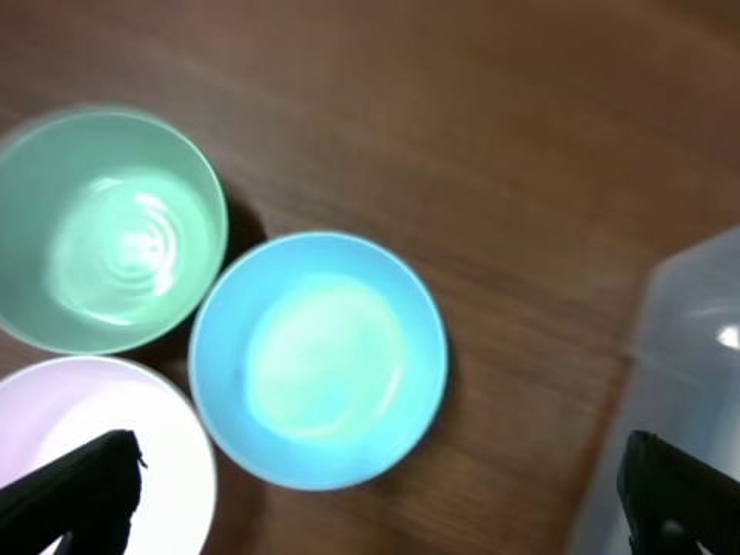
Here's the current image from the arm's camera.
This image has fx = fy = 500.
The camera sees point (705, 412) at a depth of 8.2 inches.
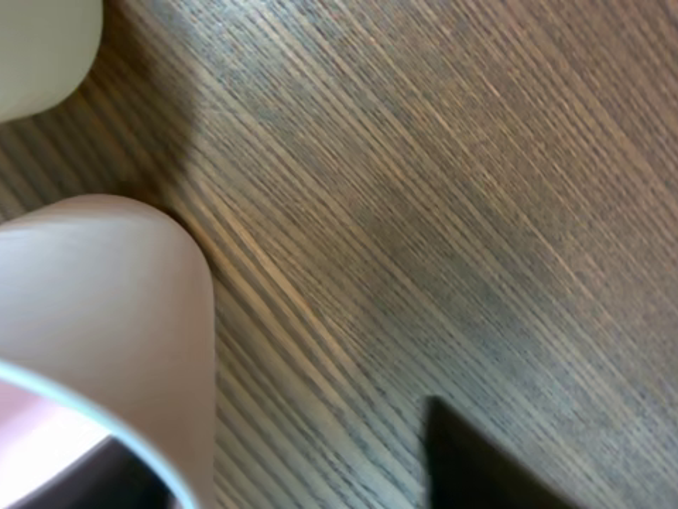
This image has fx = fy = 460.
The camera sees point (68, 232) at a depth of 3.7 inches.
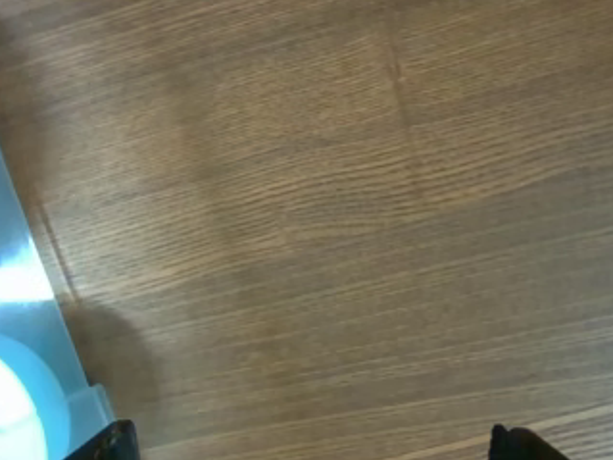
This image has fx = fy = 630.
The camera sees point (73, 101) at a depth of 13.3 inches.
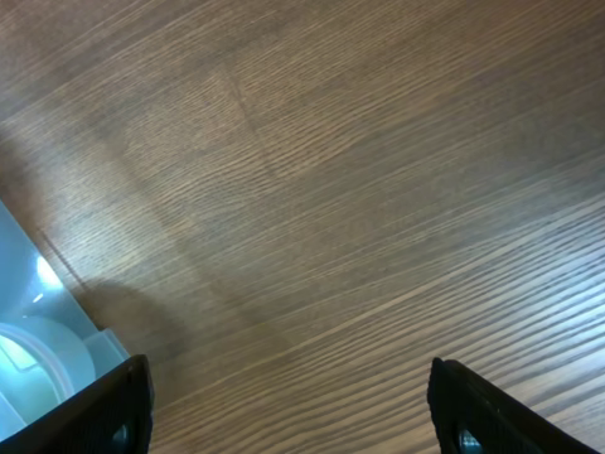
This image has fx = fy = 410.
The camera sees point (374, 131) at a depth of 12.0 inches.
